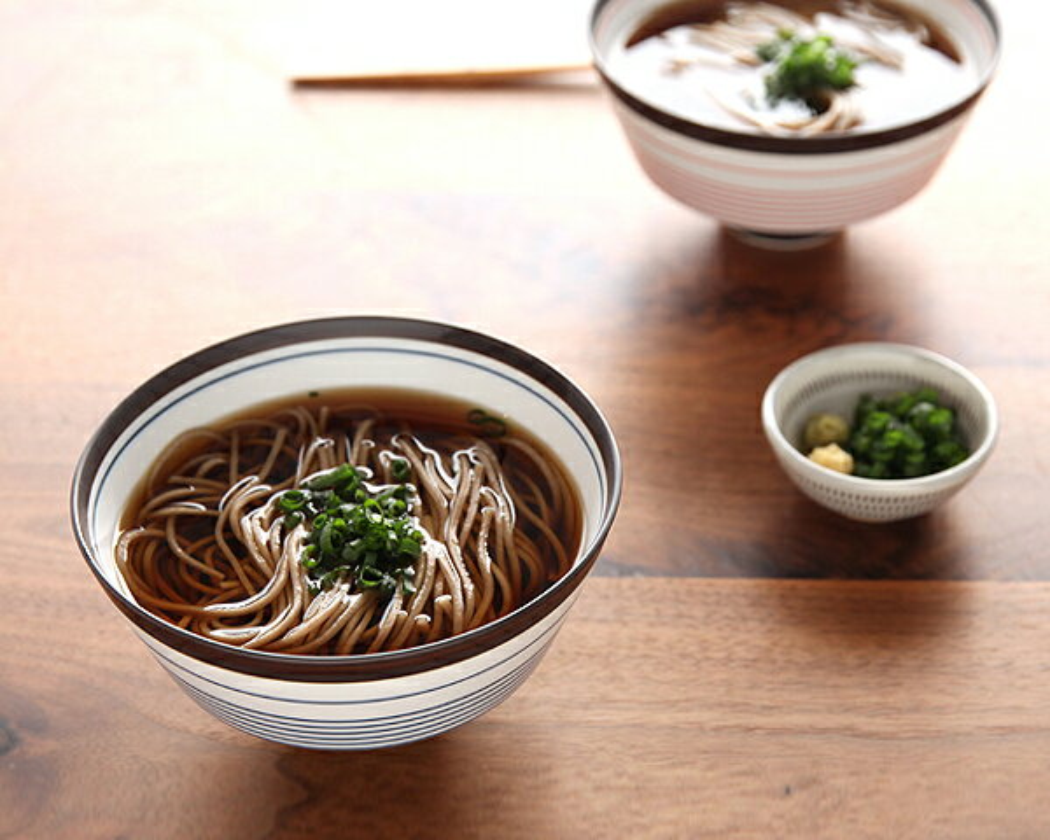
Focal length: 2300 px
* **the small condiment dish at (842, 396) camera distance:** 822 mm
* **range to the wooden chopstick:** 1038 mm
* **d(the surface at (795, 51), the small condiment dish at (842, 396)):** 164 mm
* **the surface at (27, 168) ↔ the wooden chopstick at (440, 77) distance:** 188 mm
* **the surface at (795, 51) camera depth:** 910 mm
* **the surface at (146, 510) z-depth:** 712 mm
